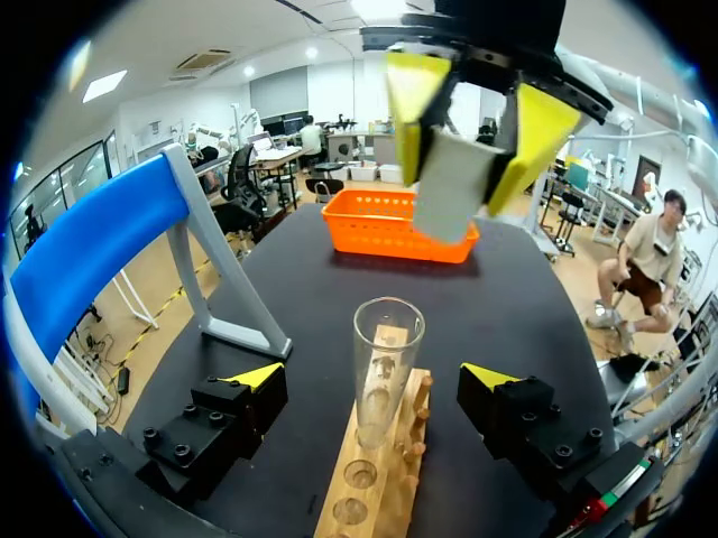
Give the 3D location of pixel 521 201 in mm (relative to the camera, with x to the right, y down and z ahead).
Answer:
(2463, -1300, 3187)

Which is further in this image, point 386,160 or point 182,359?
point 386,160

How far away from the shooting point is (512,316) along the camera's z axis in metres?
0.335

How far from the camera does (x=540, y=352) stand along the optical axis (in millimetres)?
277

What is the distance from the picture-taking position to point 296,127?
177.78 inches

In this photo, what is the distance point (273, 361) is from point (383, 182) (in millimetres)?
3537

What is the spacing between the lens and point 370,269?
1.412 ft

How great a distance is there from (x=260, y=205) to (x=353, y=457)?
1.813m

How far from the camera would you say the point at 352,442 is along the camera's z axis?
0.188 meters

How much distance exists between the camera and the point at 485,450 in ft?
0.610

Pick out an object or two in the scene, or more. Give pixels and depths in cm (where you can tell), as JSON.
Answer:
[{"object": "wooden rack", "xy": [380, 484], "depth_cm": 15.5}, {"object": "orange basket", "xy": [394, 225], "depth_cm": 40.8}, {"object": "blue roll", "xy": [95, 240]}, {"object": "white cup", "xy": [453, 188]}, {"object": "clear test tube", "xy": [387, 356]}]

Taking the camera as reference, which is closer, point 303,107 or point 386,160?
point 386,160

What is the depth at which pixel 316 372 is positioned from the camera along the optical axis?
0.891 ft

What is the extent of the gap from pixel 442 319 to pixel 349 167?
353.4 centimetres

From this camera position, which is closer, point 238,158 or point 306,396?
point 306,396

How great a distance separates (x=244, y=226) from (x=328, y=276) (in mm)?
1298

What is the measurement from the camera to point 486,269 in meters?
0.432

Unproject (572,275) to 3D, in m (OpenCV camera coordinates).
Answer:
(1.936, -0.051, 1.676)
